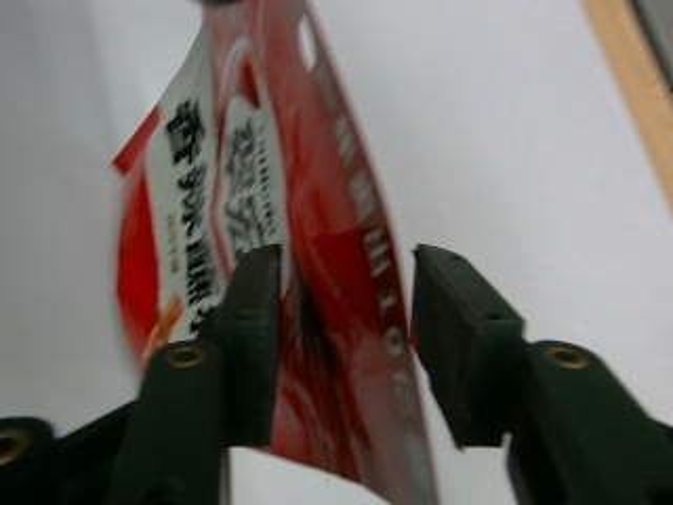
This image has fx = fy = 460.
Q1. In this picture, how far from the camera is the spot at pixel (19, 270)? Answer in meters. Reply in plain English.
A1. The distance from the camera to the spot at pixel (19, 270) comes out to 0.234 meters.

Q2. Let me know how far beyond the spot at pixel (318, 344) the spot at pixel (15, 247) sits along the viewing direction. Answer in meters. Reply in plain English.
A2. Seen from the camera, the spot at pixel (15, 247) lies further off than the spot at pixel (318, 344) by about 0.099 meters.

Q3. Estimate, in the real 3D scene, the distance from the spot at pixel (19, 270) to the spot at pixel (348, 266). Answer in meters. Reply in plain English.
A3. The spot at pixel (19, 270) and the spot at pixel (348, 266) sit about 0.206 meters from each other.

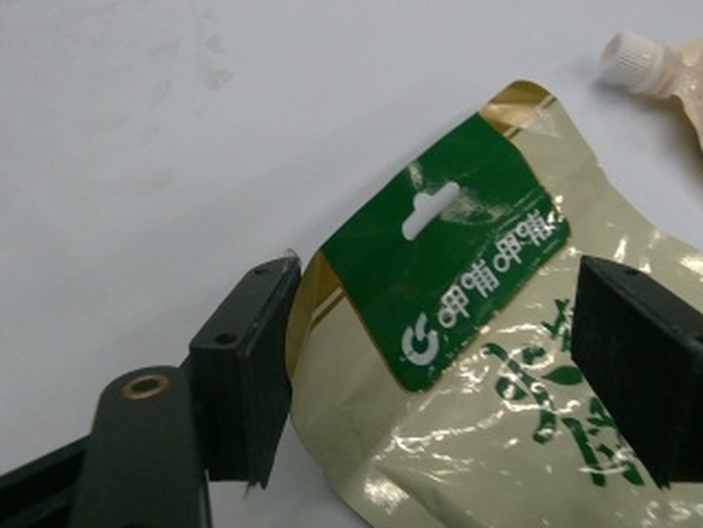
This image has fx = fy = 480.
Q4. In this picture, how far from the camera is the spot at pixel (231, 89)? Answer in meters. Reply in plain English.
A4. The distance from the camera to the spot at pixel (231, 89) comes out to 0.255 meters.

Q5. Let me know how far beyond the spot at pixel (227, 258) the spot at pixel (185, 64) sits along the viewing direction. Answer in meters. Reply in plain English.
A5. Seen from the camera, the spot at pixel (185, 64) lies further off than the spot at pixel (227, 258) by about 0.083 meters.

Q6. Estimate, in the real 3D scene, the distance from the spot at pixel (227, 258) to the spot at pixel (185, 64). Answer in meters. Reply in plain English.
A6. The spot at pixel (227, 258) and the spot at pixel (185, 64) sit about 0.139 meters from each other.

